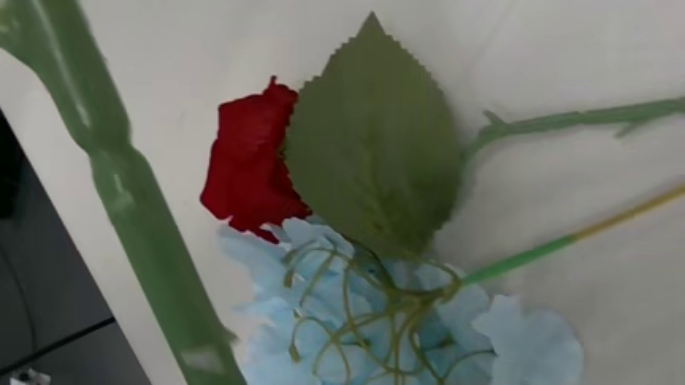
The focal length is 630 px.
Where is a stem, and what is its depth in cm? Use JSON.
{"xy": [633, 114], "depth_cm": 23.7}
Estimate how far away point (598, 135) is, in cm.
24.6
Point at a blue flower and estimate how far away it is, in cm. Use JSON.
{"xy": [359, 382], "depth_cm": 26.4}
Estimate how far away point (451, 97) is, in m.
0.29
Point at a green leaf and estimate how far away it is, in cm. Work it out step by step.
Pixel: (376, 146)
Edges: (312, 81), (447, 216)
Size in the image = √((447 - 312)² + (216 - 81)²) = 191 px
Physical size ≈ 8.9 cm
Depth = focal length × physical size / size in the image = 630 × 8.9 / 191 = 29.4 cm
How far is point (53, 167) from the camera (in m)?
0.60
